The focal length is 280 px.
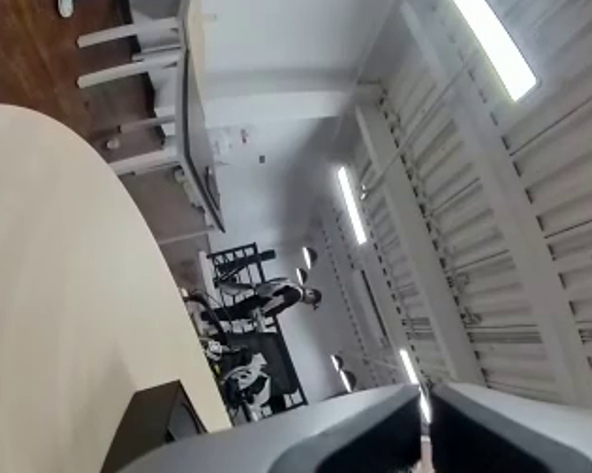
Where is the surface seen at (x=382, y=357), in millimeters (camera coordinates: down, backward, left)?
(1918, -4073, -1231)

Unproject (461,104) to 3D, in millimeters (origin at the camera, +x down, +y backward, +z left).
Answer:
(-1091, -1840, -1209)

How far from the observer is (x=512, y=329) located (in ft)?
6.680

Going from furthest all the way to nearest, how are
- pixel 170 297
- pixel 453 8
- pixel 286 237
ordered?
pixel 286 237 → pixel 453 8 → pixel 170 297

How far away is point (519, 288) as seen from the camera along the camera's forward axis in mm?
1875

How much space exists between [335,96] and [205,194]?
2.418m

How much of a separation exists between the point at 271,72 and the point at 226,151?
138.3 cm

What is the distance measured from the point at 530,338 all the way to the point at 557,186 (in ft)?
4.762

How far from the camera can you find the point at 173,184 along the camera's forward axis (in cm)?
423.7

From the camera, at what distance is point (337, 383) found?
4621 mm

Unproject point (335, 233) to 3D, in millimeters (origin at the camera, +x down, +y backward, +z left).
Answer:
(-50, -4742, -636)

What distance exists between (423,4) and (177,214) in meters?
3.999

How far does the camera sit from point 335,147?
450.6 cm

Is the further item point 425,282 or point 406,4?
point 425,282

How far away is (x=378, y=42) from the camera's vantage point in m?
2.813

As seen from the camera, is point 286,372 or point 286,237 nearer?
point 286,372

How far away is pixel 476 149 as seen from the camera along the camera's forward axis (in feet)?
5.805

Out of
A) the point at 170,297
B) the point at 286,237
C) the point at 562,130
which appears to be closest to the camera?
the point at 170,297

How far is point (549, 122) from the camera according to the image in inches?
51.10

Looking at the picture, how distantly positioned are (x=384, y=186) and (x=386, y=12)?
1.990 m

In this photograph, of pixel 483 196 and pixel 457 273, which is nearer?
pixel 483 196

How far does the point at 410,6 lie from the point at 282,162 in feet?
9.911

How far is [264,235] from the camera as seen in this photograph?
18.757 feet
